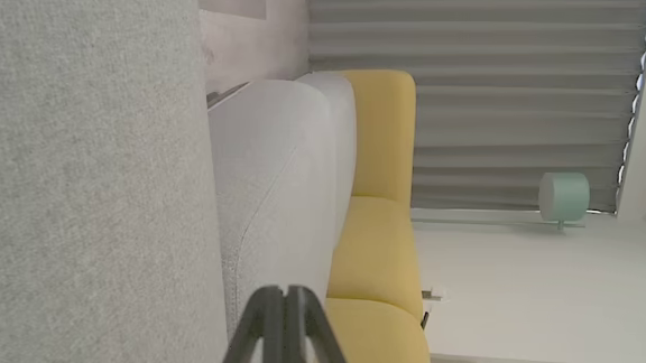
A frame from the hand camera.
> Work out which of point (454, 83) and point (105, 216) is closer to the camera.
point (105, 216)
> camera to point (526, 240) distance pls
about 3.19 metres
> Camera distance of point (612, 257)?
about 2.94 metres
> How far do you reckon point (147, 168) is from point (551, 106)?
about 3.65 metres
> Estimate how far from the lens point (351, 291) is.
about 1.78 metres
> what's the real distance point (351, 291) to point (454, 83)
about 2.14 metres
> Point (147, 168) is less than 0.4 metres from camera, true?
yes
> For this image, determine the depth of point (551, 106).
about 3.55 metres
